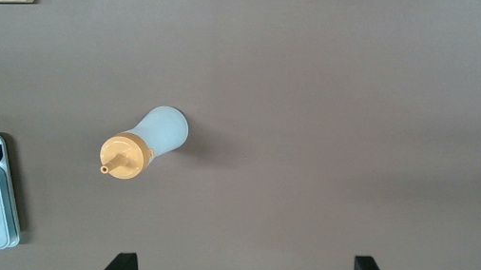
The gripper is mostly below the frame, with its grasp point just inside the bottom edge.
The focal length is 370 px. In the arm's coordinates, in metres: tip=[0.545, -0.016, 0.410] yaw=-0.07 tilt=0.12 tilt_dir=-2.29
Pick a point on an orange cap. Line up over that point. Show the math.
Orange cap: at (125, 154)
Where the gripper would land: (282, 113)
Error right in the picture: about -0.175 m
Error up in the picture: about -0.022 m
Picture right, in the arm's axes = (cos(yaw), sin(yaw)) = (cos(-0.07), sin(-0.07)) = (0.998, -0.070)
Picture up, in the arm's axes = (-sin(yaw), cos(yaw)) = (0.070, 0.998)
Move = error right * picture right + error up * picture up = -0.175 * (0.998, -0.070) + (-0.022) * (0.070, 0.998) = (-0.176, -0.010) m
Goal = tip + move = (0.545, -0.016) + (-0.176, -0.010) = (0.369, -0.026) m
Length of the move = sqrt((-0.176)^2 + (-0.010)^2) = 0.176 m
Lined up before moving (within 0.02 m)? 0.176 >= 0.02, so no
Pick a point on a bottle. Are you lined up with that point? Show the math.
Bottle: at (162, 132)
Where the gripper would land: (282, 113)
Error right in the picture: about -0.157 m
Error up in the picture: about -0.013 m
Picture right, in the arm's axes = (cos(yaw), sin(yaw)) = (cos(-0.07), sin(-0.07)) = (0.998, -0.070)
Picture up, in the arm's axes = (-sin(yaw), cos(yaw)) = (0.070, 0.998)
Move = error right * picture right + error up * picture up = -0.157 * (0.998, -0.070) + (-0.013) * (0.070, 0.998) = (-0.158, -0.002) m
Goal = tip + move = (0.545, -0.016) + (-0.158, -0.002) = (0.387, -0.018) m
Length of the move = sqrt((-0.158)^2 + (-0.002)^2) = 0.158 m
Lined up (within 0.02 m)? 0.158 >= 0.02, so no
